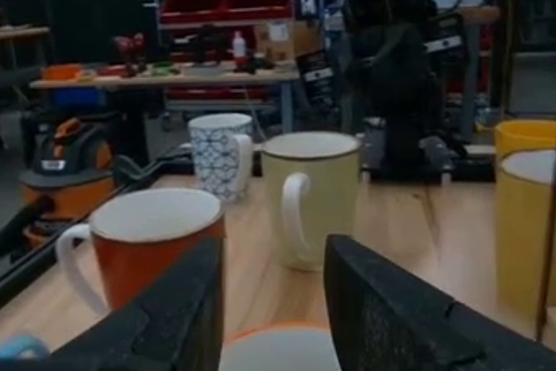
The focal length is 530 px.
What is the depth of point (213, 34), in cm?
344.9
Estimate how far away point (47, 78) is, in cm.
349.1
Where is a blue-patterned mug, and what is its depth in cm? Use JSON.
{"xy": [219, 132], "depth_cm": 67.7}
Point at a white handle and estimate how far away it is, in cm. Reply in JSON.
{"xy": [299, 182], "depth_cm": 45.4}
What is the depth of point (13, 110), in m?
4.140
